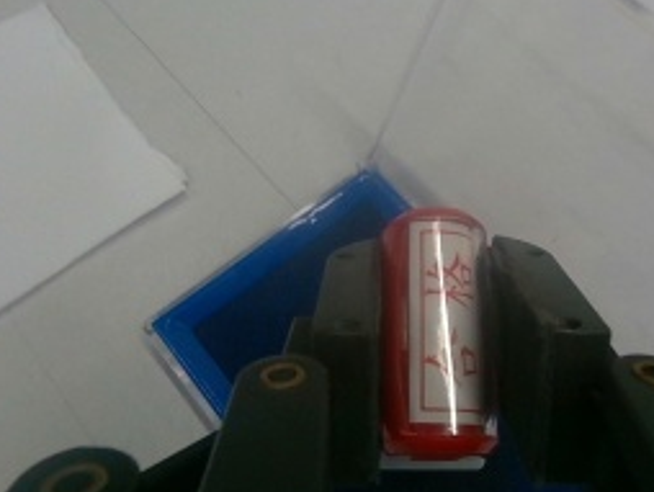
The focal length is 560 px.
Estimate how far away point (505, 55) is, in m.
0.224
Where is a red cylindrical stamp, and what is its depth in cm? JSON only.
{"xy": [436, 403], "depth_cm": 8.5}
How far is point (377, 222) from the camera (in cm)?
17.5
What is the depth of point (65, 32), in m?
0.219
